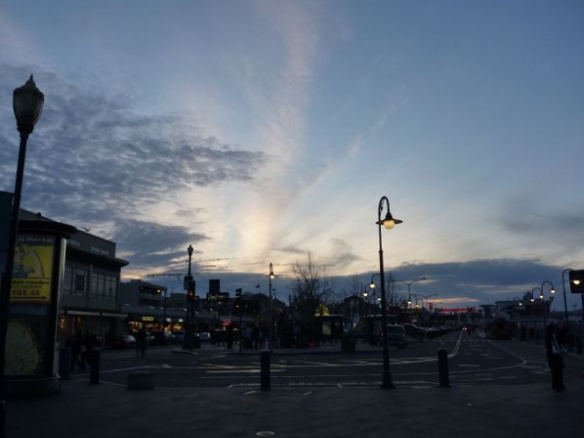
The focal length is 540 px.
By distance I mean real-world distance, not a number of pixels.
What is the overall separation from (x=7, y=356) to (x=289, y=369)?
13828 millimetres

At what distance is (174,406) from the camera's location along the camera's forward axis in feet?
44.6

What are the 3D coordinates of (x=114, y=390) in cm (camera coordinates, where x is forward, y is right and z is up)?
(1711, -561, -542)

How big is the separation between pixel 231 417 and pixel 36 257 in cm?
843

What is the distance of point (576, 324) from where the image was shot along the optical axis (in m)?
47.3

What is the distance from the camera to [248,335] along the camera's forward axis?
49.4 metres

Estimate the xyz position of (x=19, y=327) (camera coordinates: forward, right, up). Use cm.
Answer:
(1592, -801, -318)

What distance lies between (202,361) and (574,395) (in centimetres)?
2346

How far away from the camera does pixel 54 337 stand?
52.5 ft

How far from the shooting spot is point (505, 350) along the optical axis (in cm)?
4482

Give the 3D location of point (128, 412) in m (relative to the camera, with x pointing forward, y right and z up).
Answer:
(12.57, -3.79, -4.49)

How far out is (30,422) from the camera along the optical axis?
11.2 meters

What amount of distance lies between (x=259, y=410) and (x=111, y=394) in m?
5.54

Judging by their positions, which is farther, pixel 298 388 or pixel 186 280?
pixel 186 280

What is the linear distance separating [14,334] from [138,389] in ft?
13.4

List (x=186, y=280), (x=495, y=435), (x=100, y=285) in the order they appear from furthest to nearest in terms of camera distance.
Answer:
(x=100, y=285), (x=186, y=280), (x=495, y=435)

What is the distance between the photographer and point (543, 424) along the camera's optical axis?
10790 millimetres

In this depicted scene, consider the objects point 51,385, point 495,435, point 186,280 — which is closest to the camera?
point 495,435

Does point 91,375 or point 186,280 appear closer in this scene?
point 91,375

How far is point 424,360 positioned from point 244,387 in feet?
55.2

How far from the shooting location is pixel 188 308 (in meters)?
45.7

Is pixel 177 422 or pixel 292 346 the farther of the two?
pixel 292 346

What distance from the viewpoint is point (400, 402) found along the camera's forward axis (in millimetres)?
13859
